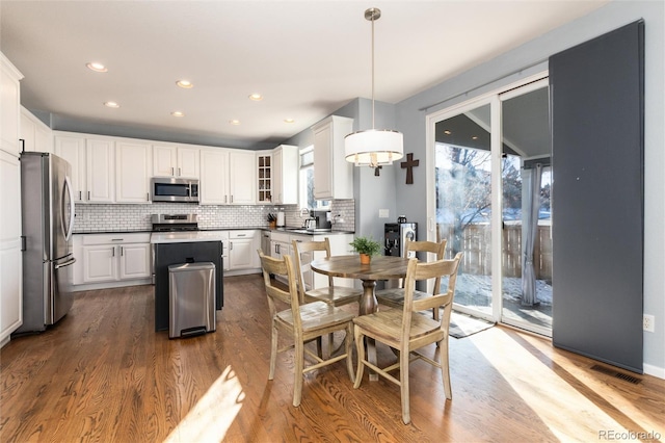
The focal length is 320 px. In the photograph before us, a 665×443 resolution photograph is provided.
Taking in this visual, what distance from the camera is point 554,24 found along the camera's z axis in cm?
265

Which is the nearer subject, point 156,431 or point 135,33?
point 156,431

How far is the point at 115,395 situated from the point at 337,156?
334 cm

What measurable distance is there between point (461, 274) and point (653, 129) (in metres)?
2.13

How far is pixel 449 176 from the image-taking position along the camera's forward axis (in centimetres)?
385

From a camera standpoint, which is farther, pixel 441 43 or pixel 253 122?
pixel 253 122

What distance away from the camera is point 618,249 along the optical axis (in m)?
2.33

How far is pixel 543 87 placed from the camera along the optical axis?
9.59ft

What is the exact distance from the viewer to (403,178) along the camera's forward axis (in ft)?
14.3

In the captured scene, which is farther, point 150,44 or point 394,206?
point 394,206

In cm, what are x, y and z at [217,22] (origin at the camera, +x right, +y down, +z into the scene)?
(-91, -158, 253)

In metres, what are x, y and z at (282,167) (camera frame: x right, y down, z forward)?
(-0.92, -0.98, 5.84)

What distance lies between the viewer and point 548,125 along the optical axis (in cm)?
293

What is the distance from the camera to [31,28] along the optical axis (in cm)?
259

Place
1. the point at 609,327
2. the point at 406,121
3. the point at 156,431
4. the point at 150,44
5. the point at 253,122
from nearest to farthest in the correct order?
1. the point at 156,431
2. the point at 609,327
3. the point at 150,44
4. the point at 406,121
5. the point at 253,122

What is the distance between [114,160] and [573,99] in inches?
237

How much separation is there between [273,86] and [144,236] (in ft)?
10.8

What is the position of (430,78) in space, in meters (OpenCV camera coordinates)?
(1.12, -1.64, 3.67)

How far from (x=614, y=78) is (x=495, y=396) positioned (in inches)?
94.4

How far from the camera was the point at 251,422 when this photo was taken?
1760 mm

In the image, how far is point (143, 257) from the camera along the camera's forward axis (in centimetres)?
518

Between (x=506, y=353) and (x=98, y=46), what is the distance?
4.39 meters

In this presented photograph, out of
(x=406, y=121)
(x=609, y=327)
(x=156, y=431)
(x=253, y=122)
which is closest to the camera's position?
(x=156, y=431)
